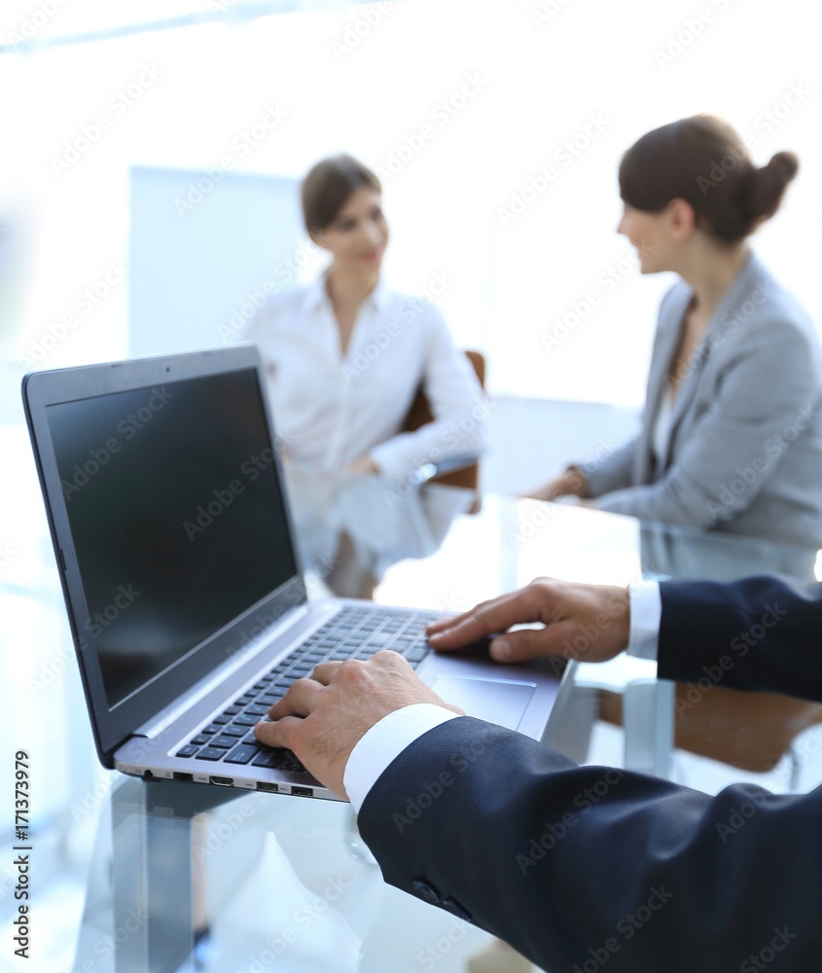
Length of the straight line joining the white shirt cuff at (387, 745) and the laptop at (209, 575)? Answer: About 26.6 centimeters.
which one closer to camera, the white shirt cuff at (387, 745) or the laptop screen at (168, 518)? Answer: The white shirt cuff.
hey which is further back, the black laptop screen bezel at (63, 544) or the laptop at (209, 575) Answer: The laptop.
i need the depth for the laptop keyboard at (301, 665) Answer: About 100.6 centimeters.
